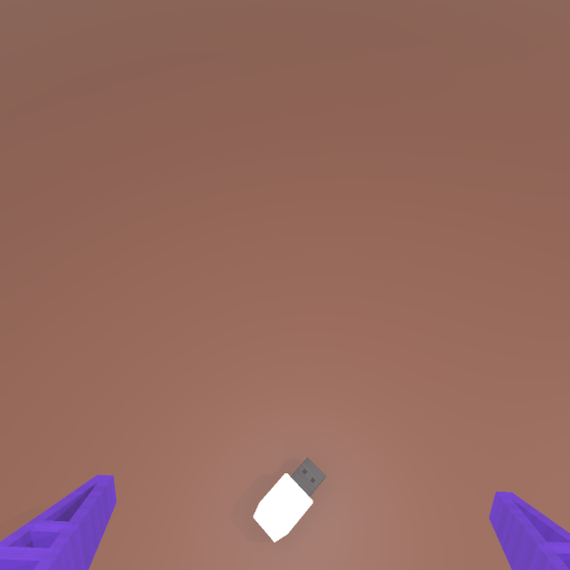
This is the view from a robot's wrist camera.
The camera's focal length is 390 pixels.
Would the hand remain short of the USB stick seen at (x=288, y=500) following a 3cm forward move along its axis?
Yes.

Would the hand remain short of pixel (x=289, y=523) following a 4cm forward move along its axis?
Yes.

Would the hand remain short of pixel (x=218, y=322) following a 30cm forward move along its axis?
No.

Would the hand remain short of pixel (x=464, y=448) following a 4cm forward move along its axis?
Yes.

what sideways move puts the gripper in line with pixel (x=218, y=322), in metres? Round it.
My estimate is 0.05m left.

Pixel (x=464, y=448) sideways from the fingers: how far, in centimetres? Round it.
That's 8cm right.

